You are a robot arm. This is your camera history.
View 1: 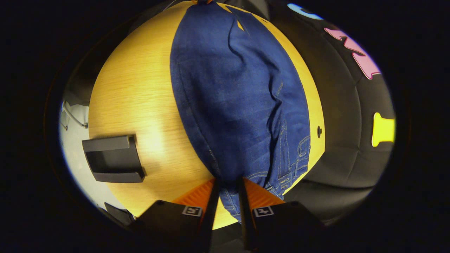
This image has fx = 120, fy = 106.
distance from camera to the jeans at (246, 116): 13.3cm.
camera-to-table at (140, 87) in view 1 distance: 8.5cm.
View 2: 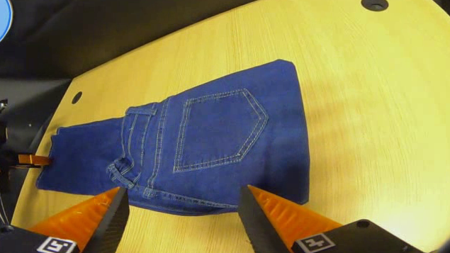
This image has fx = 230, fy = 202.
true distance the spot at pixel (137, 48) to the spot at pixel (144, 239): 54.2cm.
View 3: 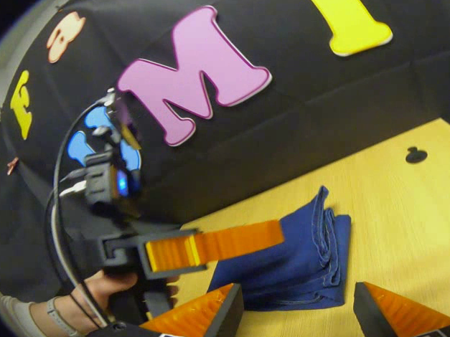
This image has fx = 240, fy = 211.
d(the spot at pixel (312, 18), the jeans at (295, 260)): 60.5cm.
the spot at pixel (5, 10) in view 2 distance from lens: 28.2cm.
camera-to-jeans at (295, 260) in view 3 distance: 35.2cm.
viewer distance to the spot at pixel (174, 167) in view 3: 75.8cm.
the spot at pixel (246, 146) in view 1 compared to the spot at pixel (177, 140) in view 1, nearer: The spot at pixel (177, 140) in view 1.
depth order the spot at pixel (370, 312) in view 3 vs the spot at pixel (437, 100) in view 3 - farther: The spot at pixel (437, 100) in view 3.
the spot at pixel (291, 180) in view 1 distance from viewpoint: 16.7cm.
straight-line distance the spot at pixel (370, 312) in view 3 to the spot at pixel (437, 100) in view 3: 66.6cm.
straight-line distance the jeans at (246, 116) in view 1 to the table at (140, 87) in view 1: 12.8cm.
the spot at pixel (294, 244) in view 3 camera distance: 38.7cm.
